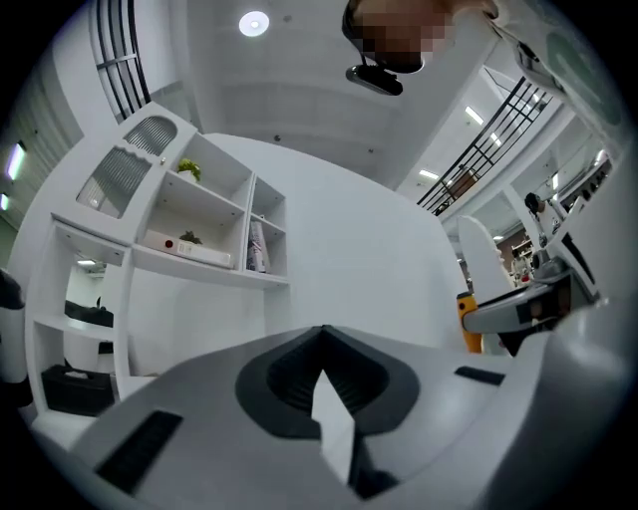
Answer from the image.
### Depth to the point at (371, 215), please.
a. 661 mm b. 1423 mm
b

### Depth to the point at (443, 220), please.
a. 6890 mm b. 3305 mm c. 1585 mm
b

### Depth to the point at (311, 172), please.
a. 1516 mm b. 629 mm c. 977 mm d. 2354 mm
a

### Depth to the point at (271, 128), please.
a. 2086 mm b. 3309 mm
b

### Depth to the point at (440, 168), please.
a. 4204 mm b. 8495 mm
a

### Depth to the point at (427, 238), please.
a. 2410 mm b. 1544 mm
b

